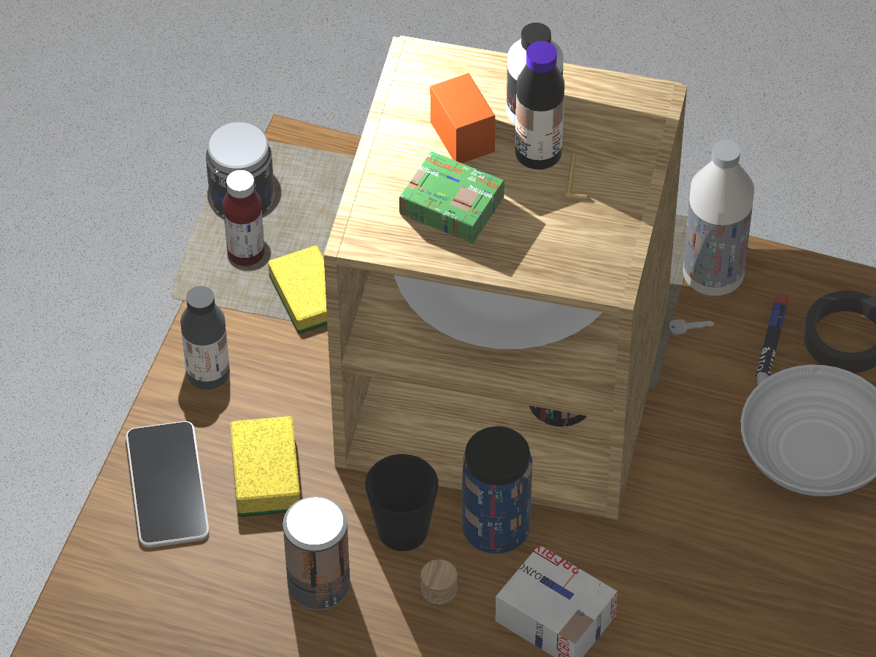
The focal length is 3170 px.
the bottle at (x=539, y=108)–the cup at (x=401, y=499) distance - 0.49 m.
depth of the block at (x=462, y=118) - 3.18 m.
camera range to the bottle at (x=539, y=108) - 3.13 m.
the block at (x=462, y=118) → the phone at (x=167, y=484) length - 0.55 m.
sensor-to-phone at (x=167, y=484) distance - 3.42 m.
sensor-to-surface at (x=585, y=253) distance - 3.14 m.
viewer distance to the cup at (x=401, y=499) - 3.39 m.
